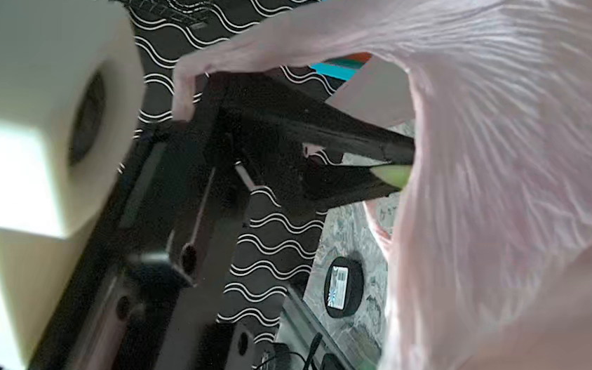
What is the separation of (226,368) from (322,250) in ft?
2.180

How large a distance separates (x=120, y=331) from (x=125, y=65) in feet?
0.259

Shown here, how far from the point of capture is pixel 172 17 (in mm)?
761

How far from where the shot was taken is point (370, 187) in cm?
18.5

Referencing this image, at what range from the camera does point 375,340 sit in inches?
24.99

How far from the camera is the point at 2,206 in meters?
0.089

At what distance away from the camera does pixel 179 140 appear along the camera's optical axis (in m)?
0.166

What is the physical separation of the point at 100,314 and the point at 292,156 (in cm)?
7.5

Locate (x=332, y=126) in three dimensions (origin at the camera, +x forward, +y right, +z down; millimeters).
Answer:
(162, 13, -19)

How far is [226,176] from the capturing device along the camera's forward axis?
0.177m

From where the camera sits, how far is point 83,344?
0.465ft

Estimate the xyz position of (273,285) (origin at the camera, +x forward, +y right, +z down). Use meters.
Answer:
(0.912, -0.030, 0.167)

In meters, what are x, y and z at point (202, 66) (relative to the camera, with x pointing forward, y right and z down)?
(0.171, -0.030, -0.039)

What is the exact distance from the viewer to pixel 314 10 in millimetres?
143

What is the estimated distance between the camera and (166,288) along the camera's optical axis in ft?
0.520
